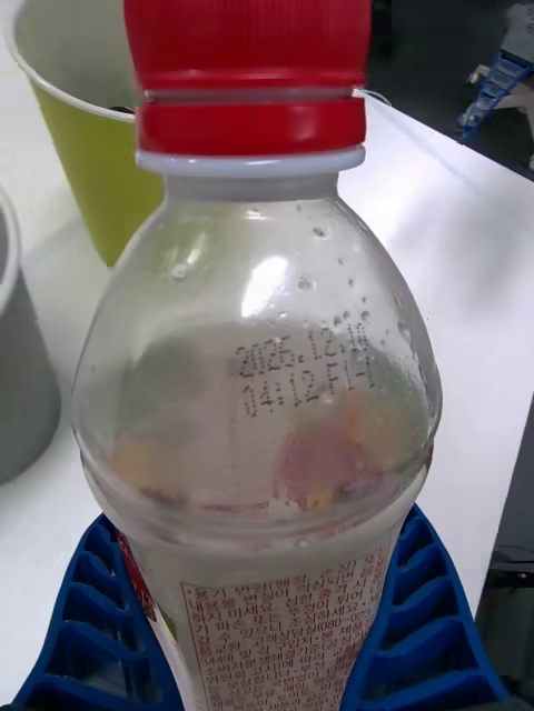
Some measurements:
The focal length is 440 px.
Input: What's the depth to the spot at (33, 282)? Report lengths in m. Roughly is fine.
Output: 0.49 meters.
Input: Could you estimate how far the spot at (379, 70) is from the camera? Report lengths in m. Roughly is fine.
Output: 2.39 meters.
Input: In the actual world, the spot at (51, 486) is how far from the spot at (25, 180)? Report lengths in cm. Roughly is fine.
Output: 39 centimeters.
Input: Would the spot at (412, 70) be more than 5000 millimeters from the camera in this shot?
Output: Nope.
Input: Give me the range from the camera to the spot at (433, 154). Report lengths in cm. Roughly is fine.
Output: 73 centimeters.
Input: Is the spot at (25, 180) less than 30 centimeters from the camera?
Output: Nope.
